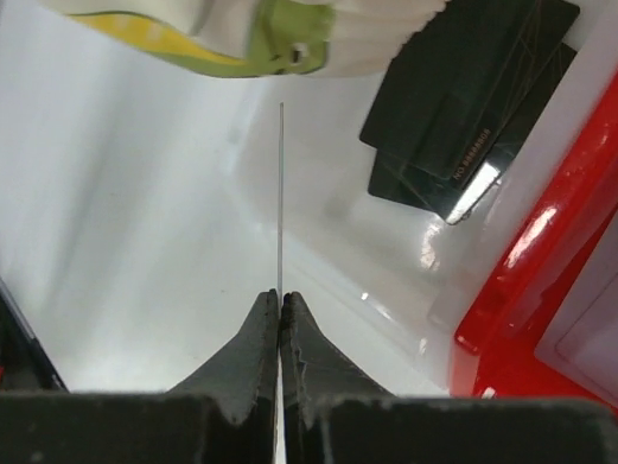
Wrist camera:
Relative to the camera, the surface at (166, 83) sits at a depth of 35.9 cm.
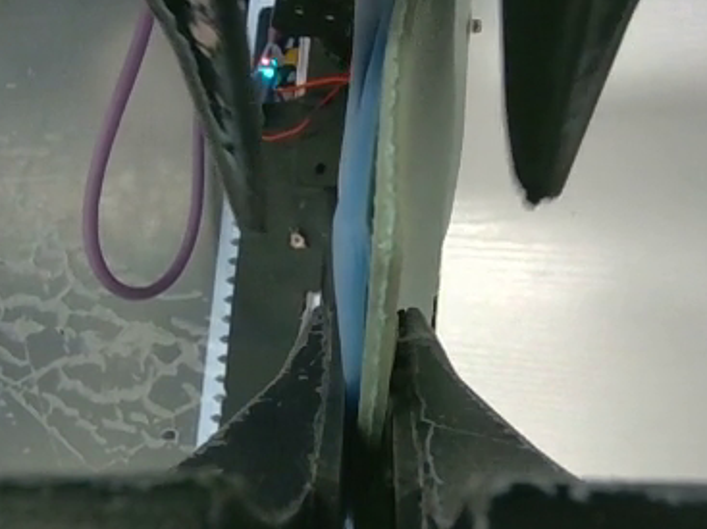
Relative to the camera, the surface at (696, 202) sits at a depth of 39.3 cm.
